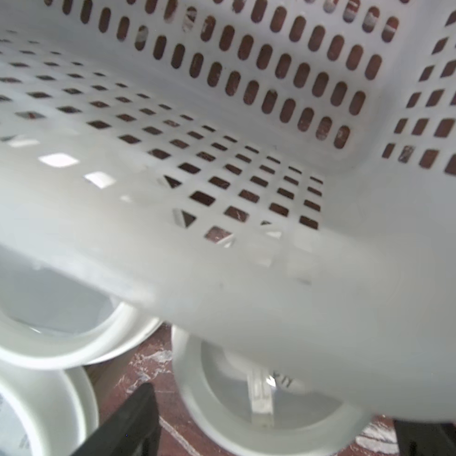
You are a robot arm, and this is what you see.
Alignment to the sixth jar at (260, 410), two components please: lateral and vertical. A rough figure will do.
Left by 1 cm, down by 1 cm
